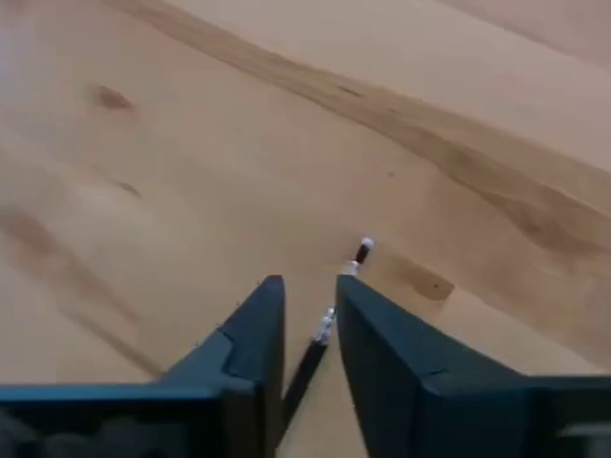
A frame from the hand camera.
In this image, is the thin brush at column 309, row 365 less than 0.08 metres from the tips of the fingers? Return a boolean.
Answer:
true
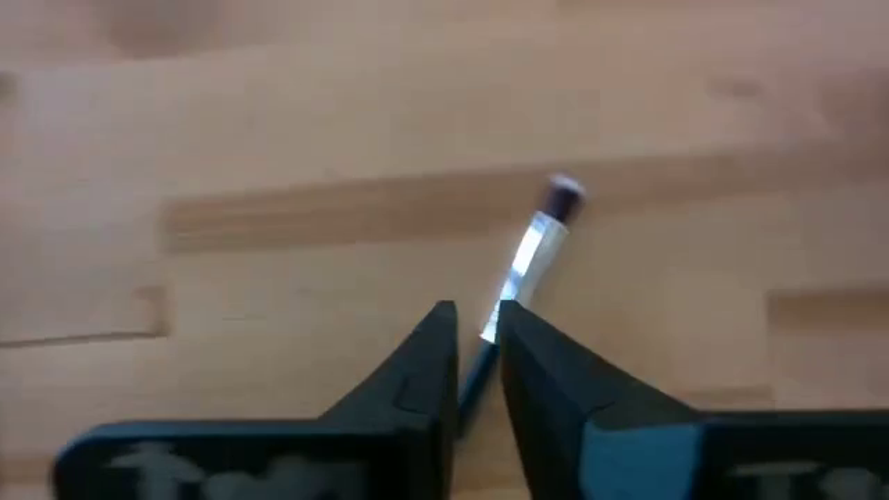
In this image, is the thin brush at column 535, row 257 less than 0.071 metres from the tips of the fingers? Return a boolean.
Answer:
true
